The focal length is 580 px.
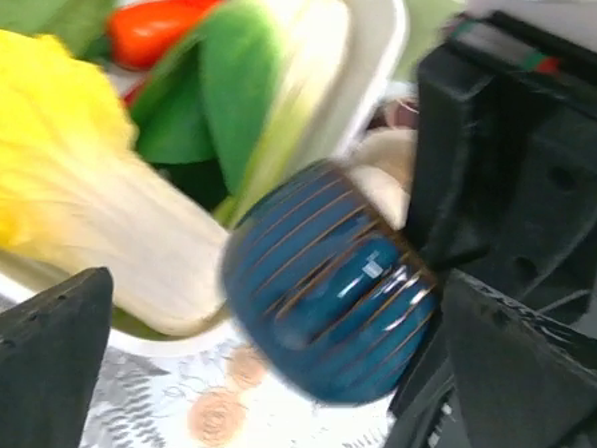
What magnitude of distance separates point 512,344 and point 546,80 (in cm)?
7.0

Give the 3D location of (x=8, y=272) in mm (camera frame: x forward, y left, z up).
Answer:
(316, 162, -27)

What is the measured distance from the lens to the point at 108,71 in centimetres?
41.7

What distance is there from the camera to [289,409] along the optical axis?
0.402 meters

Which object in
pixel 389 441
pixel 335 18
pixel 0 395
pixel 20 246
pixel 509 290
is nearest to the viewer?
pixel 0 395

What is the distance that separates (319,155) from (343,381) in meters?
0.250

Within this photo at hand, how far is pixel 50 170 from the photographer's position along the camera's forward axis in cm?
30.0

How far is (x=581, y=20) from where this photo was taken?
134 mm

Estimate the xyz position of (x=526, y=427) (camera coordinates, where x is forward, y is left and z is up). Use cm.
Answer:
(9.9, -3.9, -3.4)

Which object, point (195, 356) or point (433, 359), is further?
point (195, 356)

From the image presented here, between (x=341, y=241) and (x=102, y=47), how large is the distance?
1.000 ft

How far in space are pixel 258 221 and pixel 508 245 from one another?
80mm

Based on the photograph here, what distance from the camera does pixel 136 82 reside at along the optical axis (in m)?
0.421

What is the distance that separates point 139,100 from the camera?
1.170ft

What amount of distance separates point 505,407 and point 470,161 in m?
0.075

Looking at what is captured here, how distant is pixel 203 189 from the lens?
372mm

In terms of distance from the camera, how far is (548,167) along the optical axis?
0.137 metres

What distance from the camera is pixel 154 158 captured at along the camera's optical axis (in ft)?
1.131

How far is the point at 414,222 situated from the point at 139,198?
0.588 ft

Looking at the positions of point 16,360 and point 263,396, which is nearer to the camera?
point 16,360

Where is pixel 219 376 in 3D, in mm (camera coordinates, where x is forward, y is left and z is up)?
(391, 54, -103)

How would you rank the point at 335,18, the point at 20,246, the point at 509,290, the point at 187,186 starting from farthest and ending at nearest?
the point at 335,18, the point at 187,186, the point at 20,246, the point at 509,290

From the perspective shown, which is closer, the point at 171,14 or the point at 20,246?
the point at 20,246
